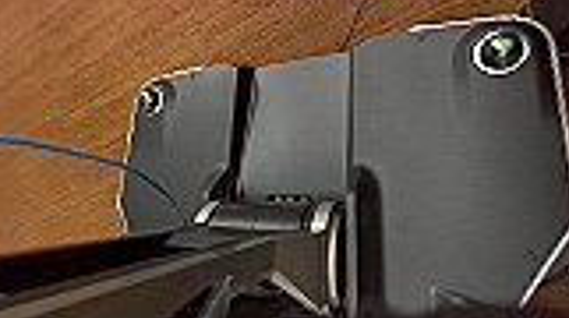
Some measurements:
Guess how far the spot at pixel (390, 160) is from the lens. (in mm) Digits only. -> 397
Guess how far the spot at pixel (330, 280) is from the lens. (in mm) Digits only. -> 324
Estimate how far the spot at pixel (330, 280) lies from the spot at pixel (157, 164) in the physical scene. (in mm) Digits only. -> 364
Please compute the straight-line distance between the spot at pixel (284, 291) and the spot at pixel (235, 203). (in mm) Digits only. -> 131
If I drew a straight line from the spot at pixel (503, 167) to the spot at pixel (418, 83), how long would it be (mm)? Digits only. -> 138
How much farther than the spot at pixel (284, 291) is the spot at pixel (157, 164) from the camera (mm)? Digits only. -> 256
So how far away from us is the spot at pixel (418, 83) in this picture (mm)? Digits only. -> 403
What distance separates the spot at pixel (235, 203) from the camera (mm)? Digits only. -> 386
